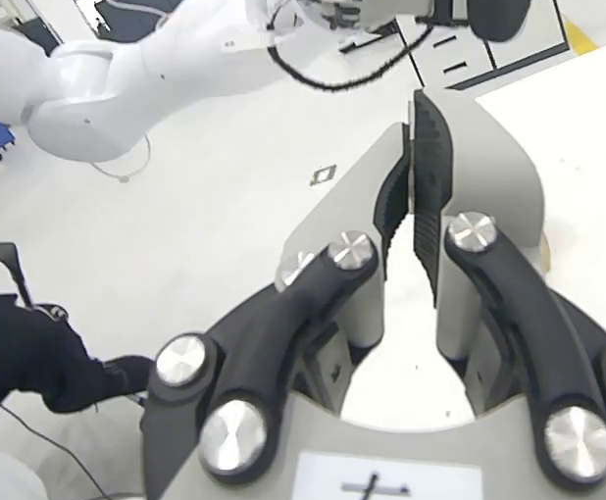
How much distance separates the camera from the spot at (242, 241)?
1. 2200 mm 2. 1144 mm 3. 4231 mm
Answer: 1
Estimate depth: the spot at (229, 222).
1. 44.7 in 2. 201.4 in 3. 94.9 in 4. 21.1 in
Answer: 3
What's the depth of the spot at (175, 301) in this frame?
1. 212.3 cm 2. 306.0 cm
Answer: 1
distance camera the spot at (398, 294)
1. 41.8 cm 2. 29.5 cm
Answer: 1
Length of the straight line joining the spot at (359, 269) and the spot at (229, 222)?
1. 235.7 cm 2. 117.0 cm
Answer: 1
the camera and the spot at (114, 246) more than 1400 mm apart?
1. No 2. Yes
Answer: 2
